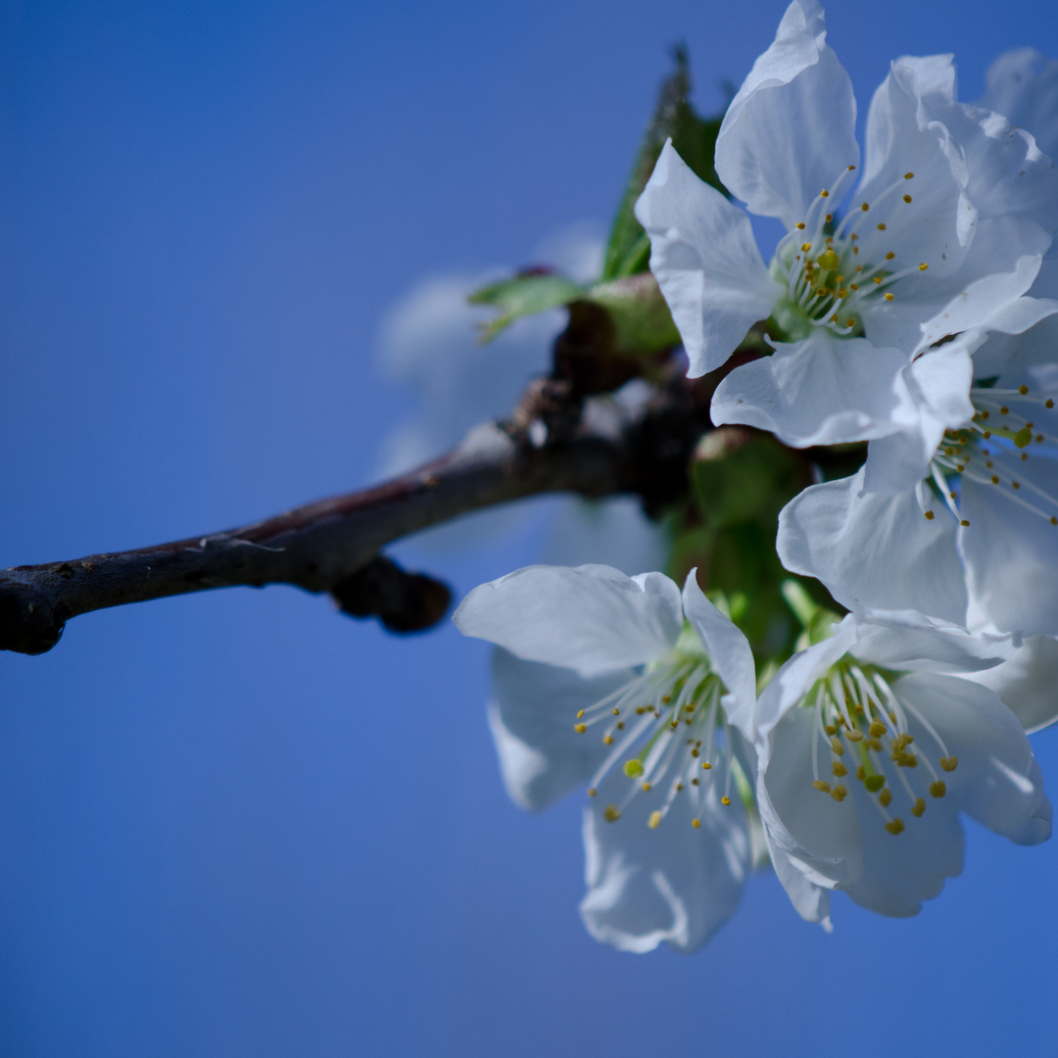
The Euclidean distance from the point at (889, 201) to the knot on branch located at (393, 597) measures 1.9 inches.
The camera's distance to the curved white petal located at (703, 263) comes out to 3.1 inches.
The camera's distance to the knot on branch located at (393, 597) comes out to 3.6 inches.
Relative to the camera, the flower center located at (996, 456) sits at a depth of 3.6 inches.
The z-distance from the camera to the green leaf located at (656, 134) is 3.6 inches.
